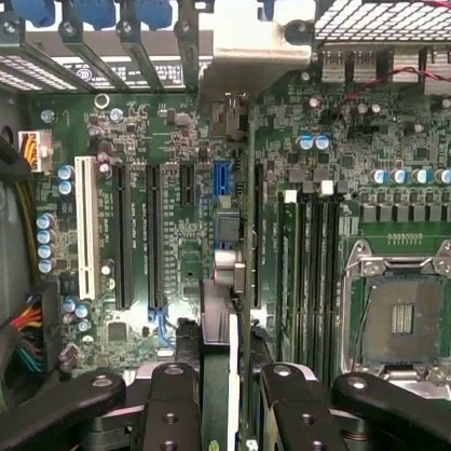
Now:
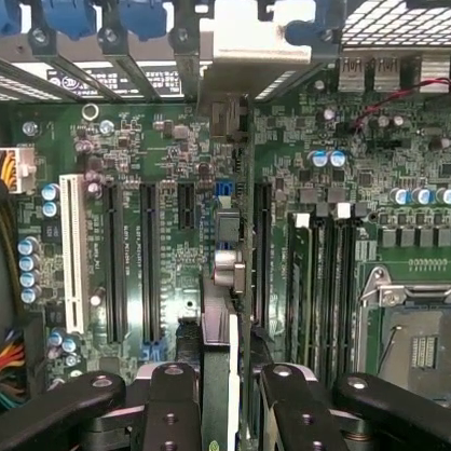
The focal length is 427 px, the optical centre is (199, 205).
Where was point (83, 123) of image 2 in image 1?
[95, 111]
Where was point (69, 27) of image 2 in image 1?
[94, 19]
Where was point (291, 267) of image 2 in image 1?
[281, 239]
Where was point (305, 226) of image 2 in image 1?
[293, 201]
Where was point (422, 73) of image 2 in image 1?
[394, 65]
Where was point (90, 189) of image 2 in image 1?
[101, 169]
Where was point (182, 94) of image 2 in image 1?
[184, 85]
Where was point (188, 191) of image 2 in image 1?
[189, 171]
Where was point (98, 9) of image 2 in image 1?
[117, 5]
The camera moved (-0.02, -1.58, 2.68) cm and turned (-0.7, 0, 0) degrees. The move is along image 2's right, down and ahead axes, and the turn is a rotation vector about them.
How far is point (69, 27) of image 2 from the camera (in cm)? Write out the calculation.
Match in image 1: (94, 19)
Lens distortion: small
With the camera's turn undone = (94, 19) rotated by (0.7, 0, 0) degrees = (93, 13)
Disparity in x = 93 - 69 = 24 px
Pixels from centre = 93 - 199 = -106 px
Depth = (focal length · move right - pixels from centre · move ahead) / disparity = (427 · (-0.02) - (-106) · 2.68) / 24 = (-8.54 - (-284.08)) / 24 = 275.54 / 24 = 11.5 cm
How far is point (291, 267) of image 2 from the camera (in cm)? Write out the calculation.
Match in image 1: (281, 239)
Lens distortion: small
With the camera's turn undone = (281, 239) rotated by (0.7, 0, 0) degrees = (281, 234)
Disparity in y = 234 - 267 = -33 px
Pixels from centre = 234 - 205 = 29 px
Depth = (focal length · move down - pixels from centre · move ahead) / disparity = (427 · (-1.58) - 29 · 2.68) / (-33) = (-674.66 - 77.72) / (-33) = -752.38 / (-33) = 22.8 cm
